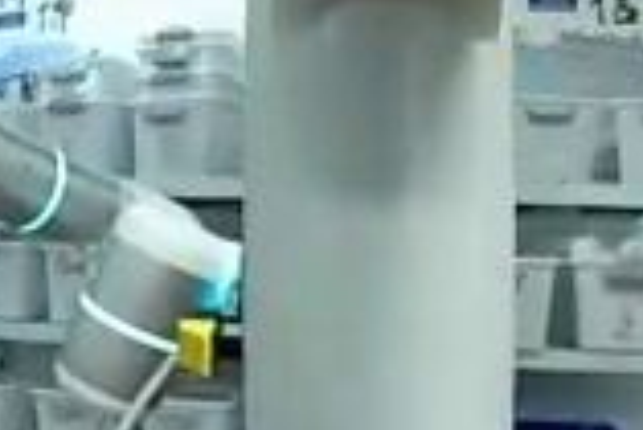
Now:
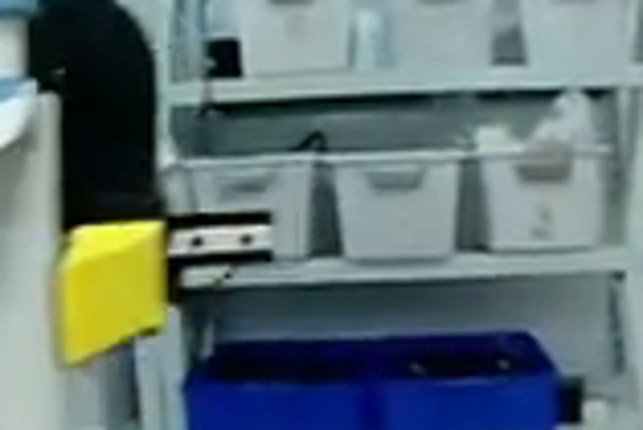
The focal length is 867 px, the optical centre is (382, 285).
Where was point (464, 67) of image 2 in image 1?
[565, 183]
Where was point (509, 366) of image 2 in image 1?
out of view
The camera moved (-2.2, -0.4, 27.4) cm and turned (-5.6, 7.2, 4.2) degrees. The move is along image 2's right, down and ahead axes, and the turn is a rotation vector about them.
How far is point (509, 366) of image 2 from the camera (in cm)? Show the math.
Same point in image 1: out of view, so can't triangulate
Depth by eye ≈ 218.6 cm
